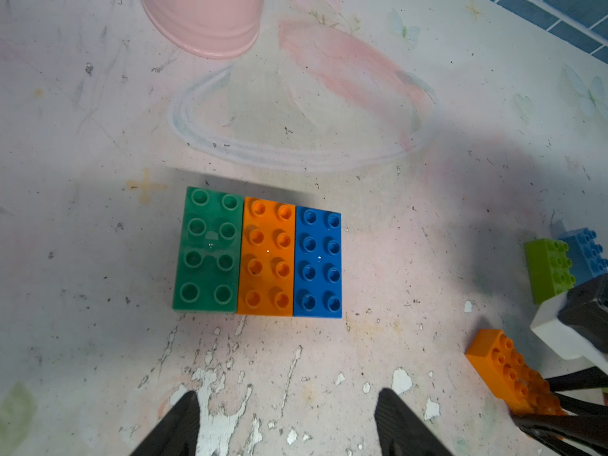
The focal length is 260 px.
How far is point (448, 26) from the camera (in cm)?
32.3
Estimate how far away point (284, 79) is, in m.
0.23
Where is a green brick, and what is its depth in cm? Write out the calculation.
Position in the image: (208, 266)
Edge pixels: (204, 311), (212, 191)
Size in the image = √((212 − 204)² + (311 − 191)²) = 120 px
Physical size ≈ 6.3 cm
Distance = focal length × physical size ÷ size in the image = 260 × 6.3 ÷ 120 = 13.7 cm
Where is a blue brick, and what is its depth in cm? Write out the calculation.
Position in the image: (318, 274)
Edge pixels: (317, 317), (319, 210)
Size in the image = √((319 − 317)² + (317 − 210)²) = 107 px
Physical size ≈ 6.2 cm
Distance = focal length × physical size ÷ size in the image = 260 × 6.2 ÷ 107 = 15.1 cm
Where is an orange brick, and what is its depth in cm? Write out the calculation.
Position in the image: (267, 250)
Edge pixels: (264, 314), (271, 201)
Size in the image = √((271 − 264)² + (314 − 201)²) = 113 px
Physical size ≈ 6.2 cm
Distance = focal length × physical size ÷ size in the image = 260 × 6.2 ÷ 113 = 14.3 cm
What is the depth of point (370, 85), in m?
0.26
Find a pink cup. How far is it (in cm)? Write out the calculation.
Position in the image: (210, 27)
Edge pixels: (158, 29), (258, 29)
Size in the image = 258 − 158 = 100 px
Physical size ≈ 7.6 cm
Distance = focal length × physical size ÷ size in the image = 260 × 7.6 ÷ 100 = 19.8 cm
